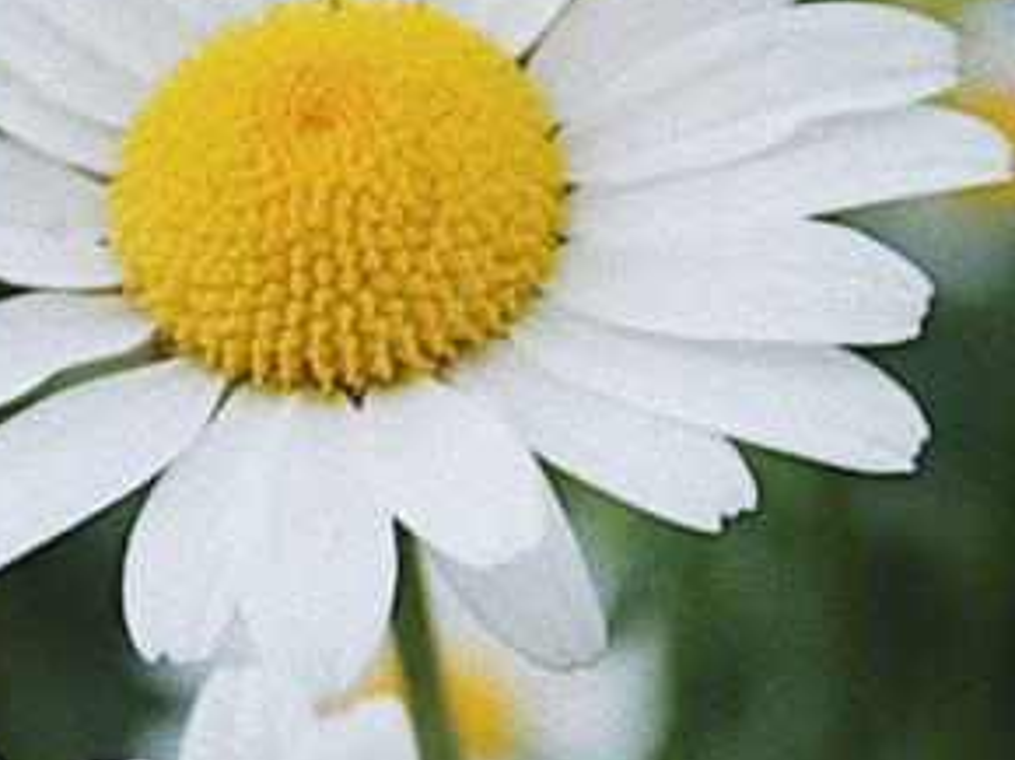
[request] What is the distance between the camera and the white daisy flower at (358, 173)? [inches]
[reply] 10.3 inches
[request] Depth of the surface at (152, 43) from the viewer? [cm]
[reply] 27.2 centimetres
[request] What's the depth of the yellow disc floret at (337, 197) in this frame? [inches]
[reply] 10.3 inches
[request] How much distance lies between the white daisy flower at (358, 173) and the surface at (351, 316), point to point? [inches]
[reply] 0.2 inches
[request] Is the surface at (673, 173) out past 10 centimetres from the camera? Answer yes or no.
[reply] yes
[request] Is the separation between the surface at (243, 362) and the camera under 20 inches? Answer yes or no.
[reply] yes
